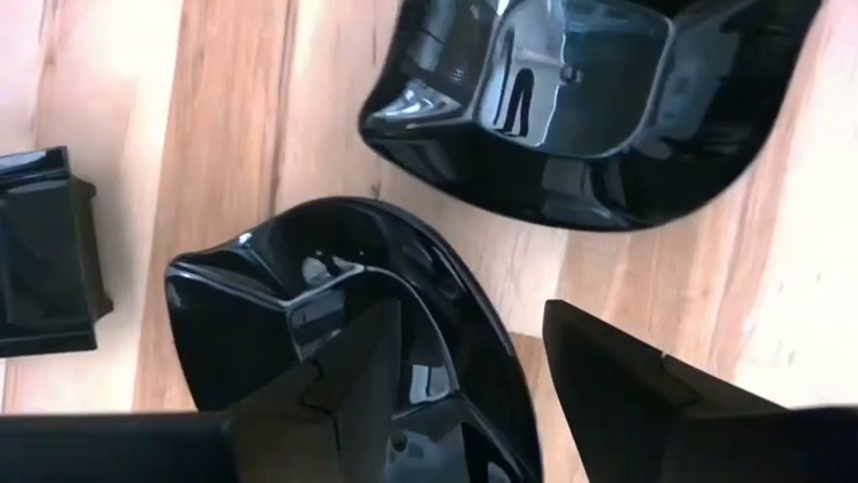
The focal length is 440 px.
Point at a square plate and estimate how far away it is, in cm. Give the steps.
Pixel: (48, 255)
Edge pixels: (56, 148), (56, 353)
Size in the image = 353 - 148 = 205 px
Actual size ≈ 6.4 cm
Distance from the camera = focal length × actual size / size in the image = 440 × 6.4 / 205 = 13.7 cm
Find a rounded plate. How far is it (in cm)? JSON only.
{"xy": [268, 322], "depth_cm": 12.2}
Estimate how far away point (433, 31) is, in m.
0.108
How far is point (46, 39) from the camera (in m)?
0.146
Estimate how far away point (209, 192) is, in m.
0.142
